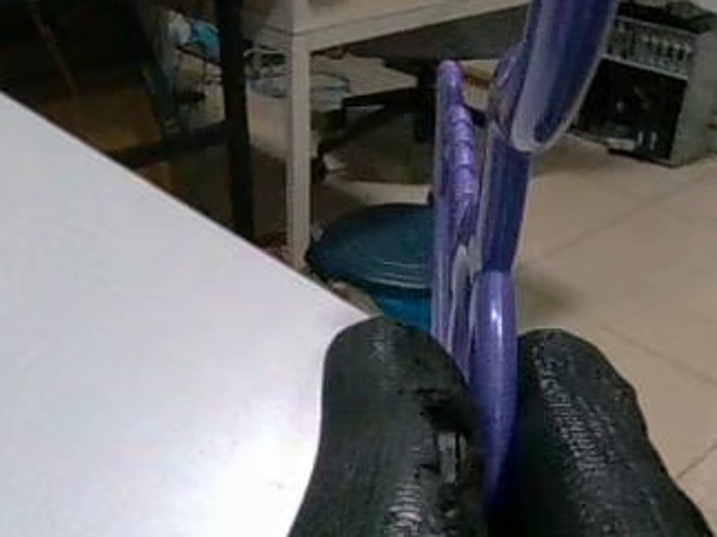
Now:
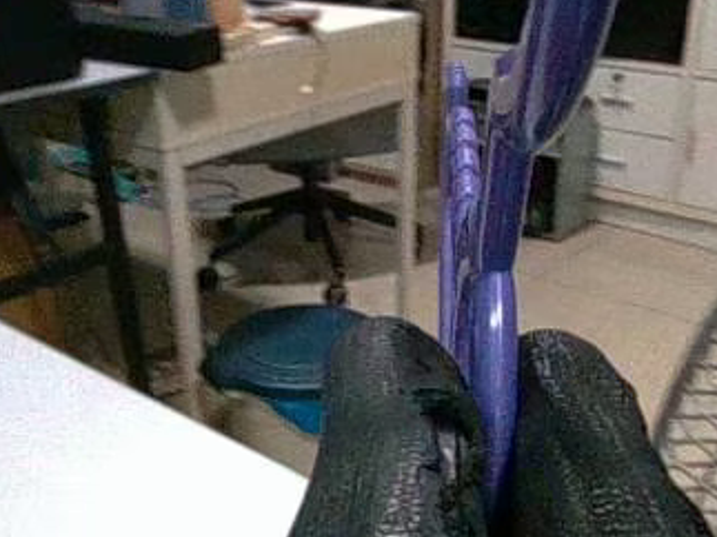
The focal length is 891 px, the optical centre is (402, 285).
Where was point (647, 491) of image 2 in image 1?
on the gripper
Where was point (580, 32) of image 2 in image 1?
on the gripper
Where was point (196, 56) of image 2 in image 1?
out of view
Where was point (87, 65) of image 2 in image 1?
out of view
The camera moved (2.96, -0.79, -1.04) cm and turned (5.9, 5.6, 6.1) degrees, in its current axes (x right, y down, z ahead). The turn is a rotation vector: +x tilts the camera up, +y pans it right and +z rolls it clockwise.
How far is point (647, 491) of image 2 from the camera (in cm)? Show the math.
In image 1: it moves with the camera, so can't triangulate
Depth by eye ≈ 6.9 cm
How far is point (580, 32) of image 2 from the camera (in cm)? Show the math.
In image 1: it moves with the camera, so can't triangulate
Depth by eye ≈ 6.2 cm
